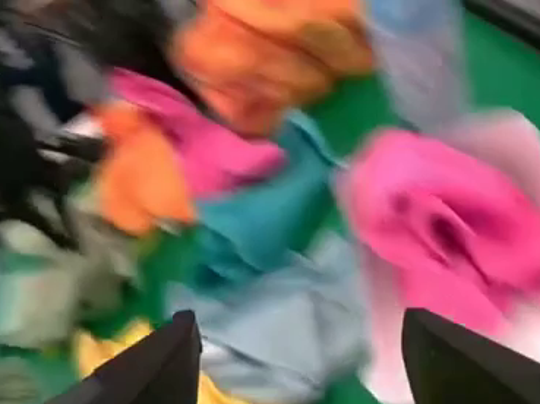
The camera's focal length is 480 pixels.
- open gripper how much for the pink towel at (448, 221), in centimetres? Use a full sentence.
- In reality, the pink towel at (448, 221) is 10.0 cm wide.
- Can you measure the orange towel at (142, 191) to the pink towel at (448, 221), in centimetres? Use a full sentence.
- The vector from the orange towel at (142, 191) to the pink towel at (448, 221) has a length of 37.5 cm.
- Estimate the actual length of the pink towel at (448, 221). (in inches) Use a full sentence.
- The longest measurement of the pink towel at (448, 221) is around 5.9 in.
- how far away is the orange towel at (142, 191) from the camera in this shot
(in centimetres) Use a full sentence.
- The distance from the camera to the orange towel at (142, 191) is 57.0 cm.
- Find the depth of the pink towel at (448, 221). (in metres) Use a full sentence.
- Relative to the camera, the pink towel at (448, 221) sits at a depth of 0.306 m.
